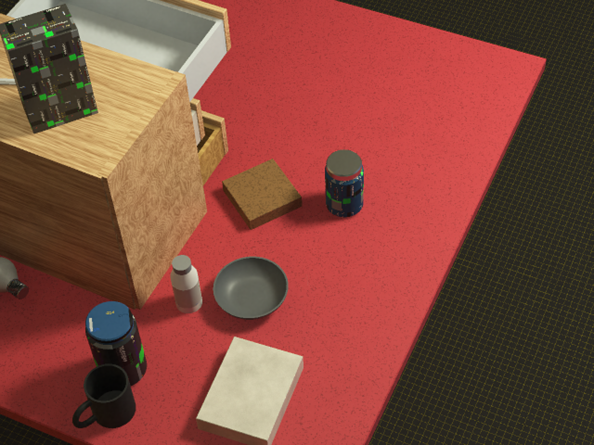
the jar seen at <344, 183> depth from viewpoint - 2.01 m
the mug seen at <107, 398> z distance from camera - 1.88 m
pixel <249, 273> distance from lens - 2.01 m
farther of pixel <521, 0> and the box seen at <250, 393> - Pixel <521, 0>
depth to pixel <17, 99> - 1.83 m
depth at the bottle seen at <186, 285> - 1.91 m
